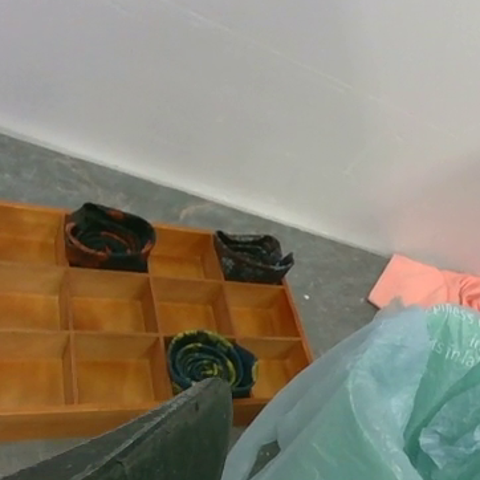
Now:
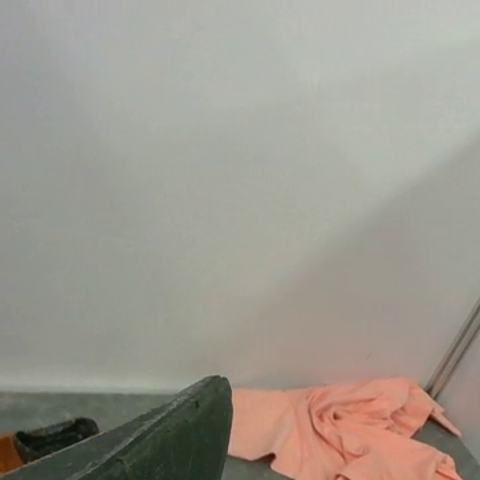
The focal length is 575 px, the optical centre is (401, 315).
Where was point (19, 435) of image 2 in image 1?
[219, 233]
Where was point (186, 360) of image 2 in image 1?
[361, 214]
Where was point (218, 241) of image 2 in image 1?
[420, 101]
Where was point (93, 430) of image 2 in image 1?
[277, 248]
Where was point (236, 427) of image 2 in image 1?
[392, 288]
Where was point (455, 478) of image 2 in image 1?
out of view
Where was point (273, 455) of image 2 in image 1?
hidden
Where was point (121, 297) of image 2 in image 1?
[321, 136]
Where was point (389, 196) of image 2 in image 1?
out of view
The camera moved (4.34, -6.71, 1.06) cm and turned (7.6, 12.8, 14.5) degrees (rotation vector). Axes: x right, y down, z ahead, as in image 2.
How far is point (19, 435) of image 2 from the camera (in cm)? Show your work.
Match in image 1: (219, 233)
Lens distortion: too large to triangulate
Depth: about 64.1 cm
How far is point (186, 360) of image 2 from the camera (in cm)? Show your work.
Match in image 1: (361, 214)
Lens distortion: small
With the camera's turn undone = (361, 214) rotated by (-7.6, -12.8, -14.5) degrees = (215, 318)
Disparity in y = 318 - 360 = -42 px
Pixels from centre = 318 - 315 = 3 px
Depth = (focal length * move down - pixels from centre * move ahead) / disparity = (575 * (-6.71) - 3 * 1.06) / (-42) = (-3858.25 - 3.18) / (-42) = -3861.43 / (-42) = 91.9 cm
